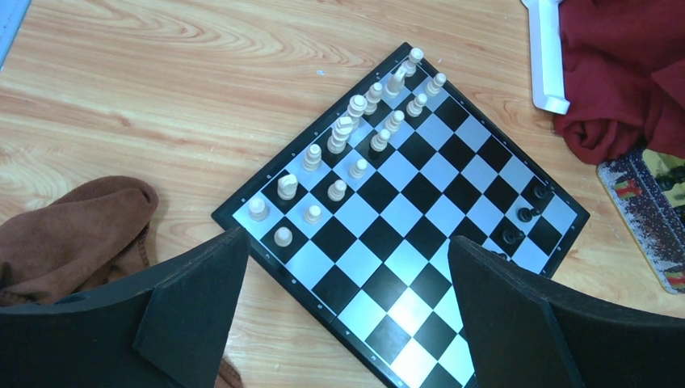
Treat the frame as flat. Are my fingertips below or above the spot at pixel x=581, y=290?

above

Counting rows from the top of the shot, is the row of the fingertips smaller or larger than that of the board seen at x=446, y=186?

larger

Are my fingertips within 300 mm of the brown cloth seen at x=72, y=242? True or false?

true

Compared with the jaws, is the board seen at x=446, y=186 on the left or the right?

right

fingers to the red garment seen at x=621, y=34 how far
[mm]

about 404 mm

